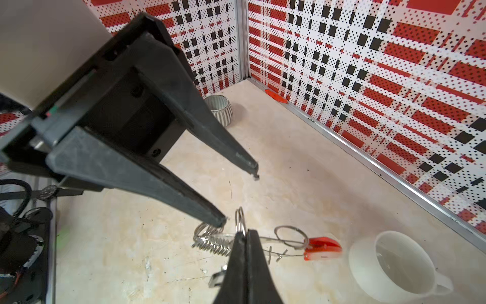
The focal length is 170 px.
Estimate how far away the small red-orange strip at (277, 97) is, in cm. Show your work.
Actual span ≈ 10.6 cm
Endpoints: (265, 89), (285, 103)
Span in pixels = √((285 − 265)² + (103 − 89)²) = 24 px
Depth = focal length × actual span / span in pixels = 170 × 10.6 / 24 = 75.1 cm
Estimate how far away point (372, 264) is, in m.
0.263
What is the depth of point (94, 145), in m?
0.078
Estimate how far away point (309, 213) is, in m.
0.390
